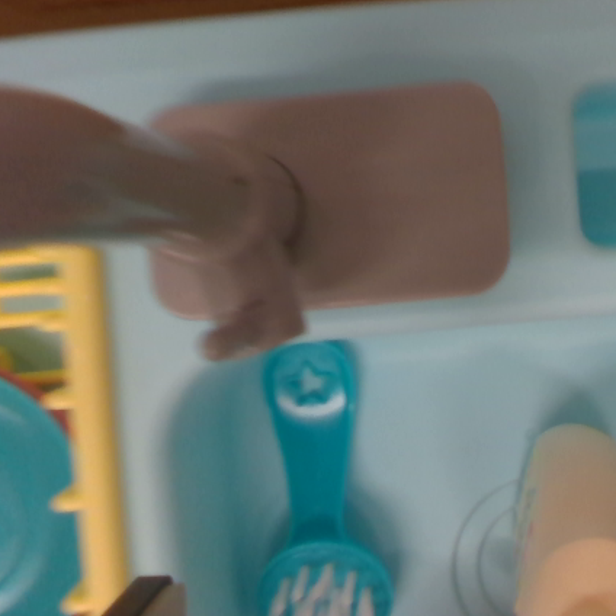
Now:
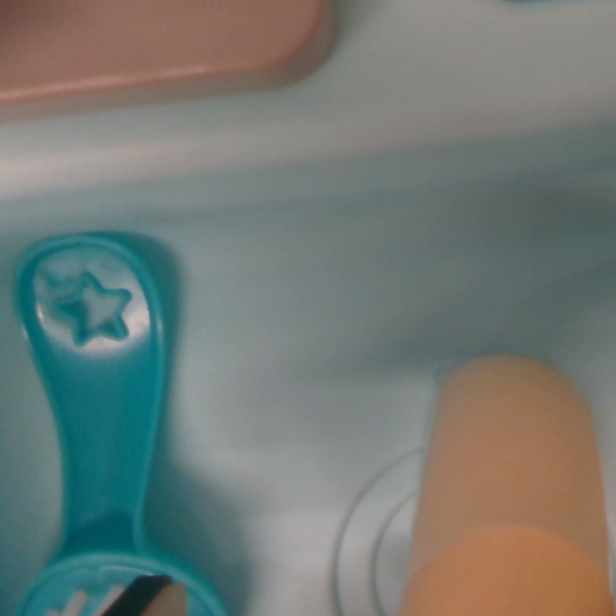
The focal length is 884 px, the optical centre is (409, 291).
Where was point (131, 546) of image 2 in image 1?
[337, 538]
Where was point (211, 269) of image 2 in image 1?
[383, 359]
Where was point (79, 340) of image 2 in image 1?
[298, 403]
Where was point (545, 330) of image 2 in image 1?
[601, 407]
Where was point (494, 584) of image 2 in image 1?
[584, 571]
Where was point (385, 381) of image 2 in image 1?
[493, 436]
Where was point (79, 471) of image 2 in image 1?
[297, 488]
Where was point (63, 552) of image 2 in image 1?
[293, 541]
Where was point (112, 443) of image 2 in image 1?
[319, 471]
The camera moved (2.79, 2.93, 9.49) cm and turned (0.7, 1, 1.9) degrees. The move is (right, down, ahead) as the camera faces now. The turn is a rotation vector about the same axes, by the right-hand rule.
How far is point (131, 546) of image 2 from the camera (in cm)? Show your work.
In image 1: (337, 538)
Lens distortion: small
Without the rotation = (337, 538) rotated by (-0.7, -1, -1.9) degrees = (330, 553)
Parallax in x = 330 - 131 = 199 px
Pixels from centre = 330 - 409 = -79 px
Depth = (focal length × move right - pixels from centre × move ahead) / parallax = (884 × 2.79 - (-79) × 9.49) / 199 = (2466.36 - (-749.71)) / 199 = 3216.07 / 199 = 16.2 cm
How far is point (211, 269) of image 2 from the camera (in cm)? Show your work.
In image 1: (383, 359)
Lens distortion: small
Without the rotation = (383, 359) rotated by (-0.7, -1, -1.9) degrees = (370, 371)
Parallax in x = 370 - 211 = 159 px
Pixels from centre = 370 - 409 = -39 px
Depth = (focal length × move right - pixels from centre × move ahead) / parallax = (884 × 2.79 - (-39) × 9.49) / 159 = (2466.36 - (-370.11)) / 159 = 2836.47 / 159 = 17.8 cm
